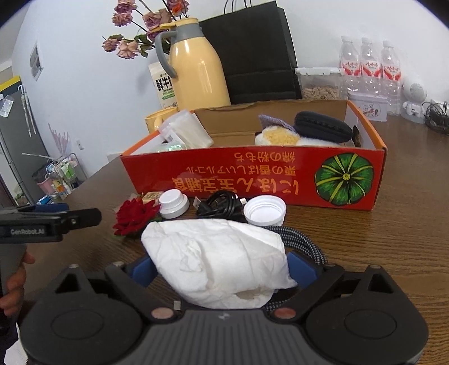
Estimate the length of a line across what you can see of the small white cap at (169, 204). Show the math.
Physical size ≈ 3.5 cm
Edge pixels: (160, 207), (187, 199)
Apparent size = √((187 - 160)² + (207 - 199)²) = 28 px
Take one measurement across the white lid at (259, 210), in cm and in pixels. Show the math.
Physical size ≈ 4.1 cm
Edge pixels: (243, 210), (285, 210)
Apparent size = 285 - 243 = 42 px
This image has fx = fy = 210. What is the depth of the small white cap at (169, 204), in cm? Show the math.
Distance = focal length · physical size / apparent size = 210 · 3.5 / 28 = 26.2 cm
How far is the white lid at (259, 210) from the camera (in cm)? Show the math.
Distance = focal length · physical size / apparent size = 210 · 4.1 / 42 = 20.5 cm
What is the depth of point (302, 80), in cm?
43.2
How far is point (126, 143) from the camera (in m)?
1.088
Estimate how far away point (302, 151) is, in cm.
17.3
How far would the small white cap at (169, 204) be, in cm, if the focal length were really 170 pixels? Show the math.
Distance = focal length · physical size / apparent size = 170 · 3.5 / 28 = 21.2 cm
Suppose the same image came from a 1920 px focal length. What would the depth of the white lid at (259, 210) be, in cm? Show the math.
Distance = focal length · physical size / apparent size = 1920 · 4.1 / 42 = 187.4 cm
